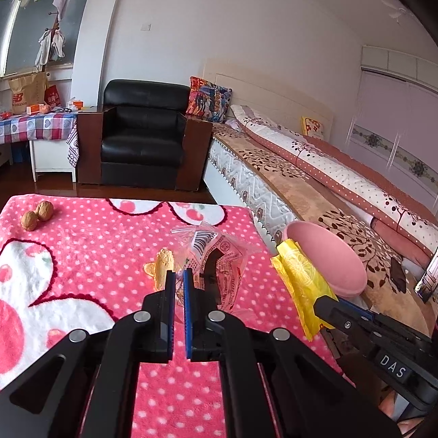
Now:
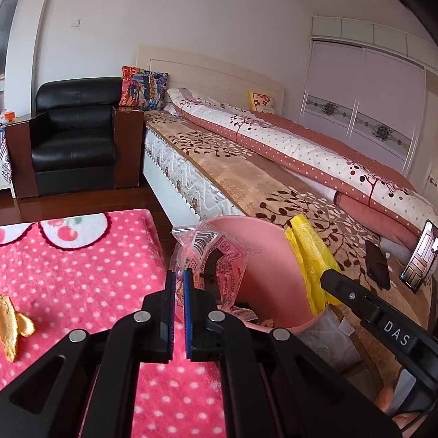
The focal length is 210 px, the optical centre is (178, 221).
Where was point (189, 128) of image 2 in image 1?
[254, 146]
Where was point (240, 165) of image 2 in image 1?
[302, 186]
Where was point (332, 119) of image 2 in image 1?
[375, 151]
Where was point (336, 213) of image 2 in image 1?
[371, 234]
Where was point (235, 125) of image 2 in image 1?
[296, 150]
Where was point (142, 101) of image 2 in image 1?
[207, 112]
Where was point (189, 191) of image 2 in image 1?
[255, 201]
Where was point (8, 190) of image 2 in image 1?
[69, 174]
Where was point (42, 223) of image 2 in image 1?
[171, 203]
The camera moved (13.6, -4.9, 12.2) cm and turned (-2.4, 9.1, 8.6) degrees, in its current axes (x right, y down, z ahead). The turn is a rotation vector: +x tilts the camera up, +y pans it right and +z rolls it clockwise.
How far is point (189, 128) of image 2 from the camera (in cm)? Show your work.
In image 1: (254, 146)
Lens distortion: too large to triangulate
Depth ~ 102.6 cm
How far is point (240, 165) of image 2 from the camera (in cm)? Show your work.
In image 1: (302, 186)
Lens distortion: too large to triangulate
Depth ~ 64.1 cm
